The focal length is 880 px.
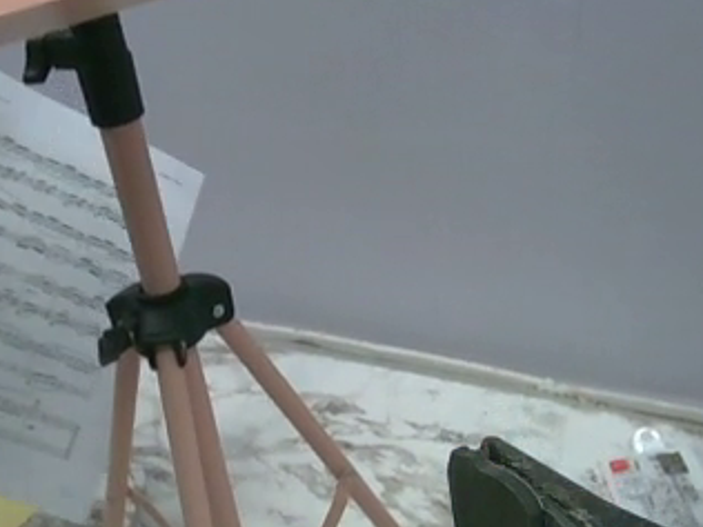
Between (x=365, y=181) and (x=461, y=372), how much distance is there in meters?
0.21

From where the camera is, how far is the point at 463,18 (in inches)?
27.97

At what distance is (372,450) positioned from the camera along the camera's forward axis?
0.77 m

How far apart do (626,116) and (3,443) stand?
0.51m

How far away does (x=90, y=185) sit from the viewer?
2.040 ft

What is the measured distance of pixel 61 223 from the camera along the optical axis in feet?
2.00

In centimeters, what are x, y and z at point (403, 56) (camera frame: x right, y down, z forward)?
(4.1, -17.0, 75.1)

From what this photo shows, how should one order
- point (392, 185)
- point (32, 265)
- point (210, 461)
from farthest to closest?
point (392, 185)
point (32, 265)
point (210, 461)

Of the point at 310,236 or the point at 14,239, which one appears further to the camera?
the point at 310,236

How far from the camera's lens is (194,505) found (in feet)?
1.36

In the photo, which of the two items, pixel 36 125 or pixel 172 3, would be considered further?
pixel 172 3

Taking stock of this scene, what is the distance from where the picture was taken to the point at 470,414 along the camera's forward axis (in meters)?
0.80

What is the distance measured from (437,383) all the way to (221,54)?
0.37 metres

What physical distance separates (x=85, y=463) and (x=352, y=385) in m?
0.33

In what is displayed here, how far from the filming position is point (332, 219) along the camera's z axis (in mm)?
872

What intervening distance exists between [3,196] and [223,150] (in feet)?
1.05

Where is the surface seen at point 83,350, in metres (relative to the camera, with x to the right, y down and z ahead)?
(-0.189, 0.061, 0.596)

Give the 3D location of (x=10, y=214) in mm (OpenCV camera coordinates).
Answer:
(-244, -36, 604)

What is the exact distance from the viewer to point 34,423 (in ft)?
1.91

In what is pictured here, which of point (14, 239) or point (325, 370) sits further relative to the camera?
point (325, 370)

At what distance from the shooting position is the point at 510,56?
708 millimetres

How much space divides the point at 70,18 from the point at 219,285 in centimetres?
18.7

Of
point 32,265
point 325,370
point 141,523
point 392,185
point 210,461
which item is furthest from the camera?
point 325,370
